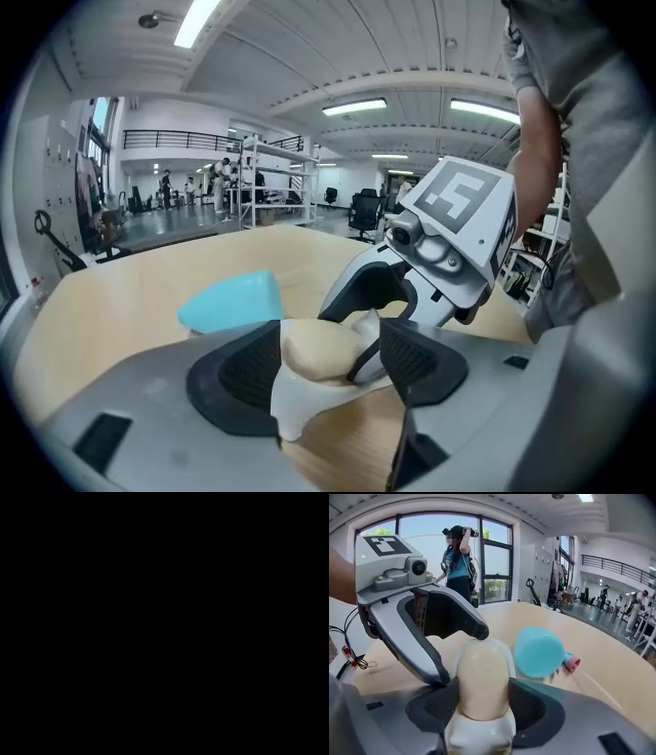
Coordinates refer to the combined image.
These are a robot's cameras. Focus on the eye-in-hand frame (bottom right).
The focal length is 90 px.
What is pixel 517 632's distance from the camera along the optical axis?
0.32m

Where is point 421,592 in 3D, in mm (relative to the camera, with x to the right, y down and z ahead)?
(-90, -44, 98)

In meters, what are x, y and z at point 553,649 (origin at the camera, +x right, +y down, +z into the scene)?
(0.089, 0.034, 0.120)

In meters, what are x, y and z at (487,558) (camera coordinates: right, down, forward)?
(-0.096, -1.562, 1.988)

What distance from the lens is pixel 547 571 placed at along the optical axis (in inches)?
84.40

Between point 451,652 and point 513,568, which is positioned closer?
point 451,652

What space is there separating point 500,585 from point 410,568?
8.707 feet

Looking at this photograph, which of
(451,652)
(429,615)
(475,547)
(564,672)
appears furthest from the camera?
(475,547)

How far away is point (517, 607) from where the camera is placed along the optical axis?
596mm

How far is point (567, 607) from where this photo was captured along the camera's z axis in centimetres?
290.1

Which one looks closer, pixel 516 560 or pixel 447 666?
pixel 447 666

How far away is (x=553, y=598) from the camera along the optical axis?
3.09 meters

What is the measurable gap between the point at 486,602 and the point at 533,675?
7.893 feet

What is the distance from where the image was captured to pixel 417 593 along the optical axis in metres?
0.10

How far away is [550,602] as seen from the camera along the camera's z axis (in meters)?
1.98

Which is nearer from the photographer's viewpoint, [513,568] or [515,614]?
[515,614]

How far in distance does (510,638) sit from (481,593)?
83.94 inches

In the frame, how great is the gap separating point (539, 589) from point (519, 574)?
0.64 m

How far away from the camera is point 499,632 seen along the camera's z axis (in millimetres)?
317

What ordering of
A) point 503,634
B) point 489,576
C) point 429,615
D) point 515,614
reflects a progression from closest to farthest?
1. point 429,615
2. point 503,634
3. point 515,614
4. point 489,576

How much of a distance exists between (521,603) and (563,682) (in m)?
0.62

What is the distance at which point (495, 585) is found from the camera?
2.44 metres

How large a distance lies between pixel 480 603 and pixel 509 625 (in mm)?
2072
